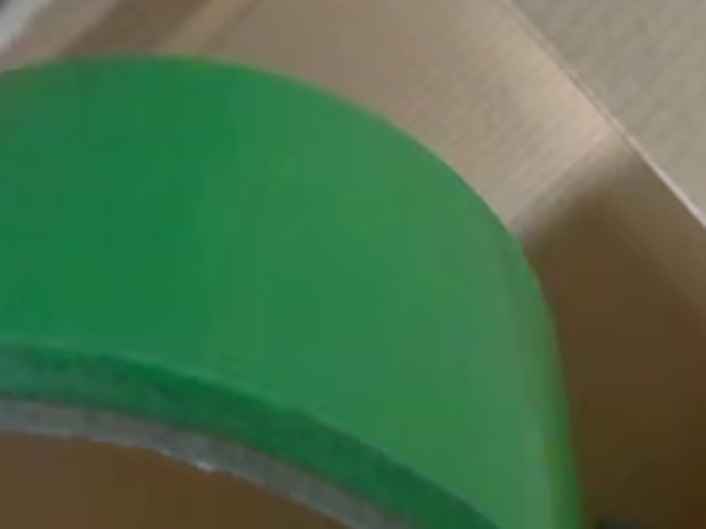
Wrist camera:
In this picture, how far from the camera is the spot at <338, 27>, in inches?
9.5 inches
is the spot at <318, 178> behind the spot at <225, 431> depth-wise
yes
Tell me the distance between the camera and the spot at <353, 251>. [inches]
3.5 inches
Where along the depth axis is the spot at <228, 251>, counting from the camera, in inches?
3.3 inches
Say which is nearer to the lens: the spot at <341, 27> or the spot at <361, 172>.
the spot at <361, 172>
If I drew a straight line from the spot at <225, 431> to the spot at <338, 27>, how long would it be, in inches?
7.3 inches
